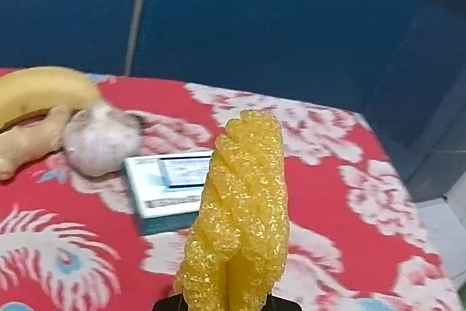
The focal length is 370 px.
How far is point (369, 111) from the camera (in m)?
0.722
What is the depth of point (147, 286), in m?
0.199
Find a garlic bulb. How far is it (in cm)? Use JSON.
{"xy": [101, 135], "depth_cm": 22.7}
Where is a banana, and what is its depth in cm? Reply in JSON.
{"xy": [18, 95], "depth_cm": 24.0}
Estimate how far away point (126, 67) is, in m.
0.478
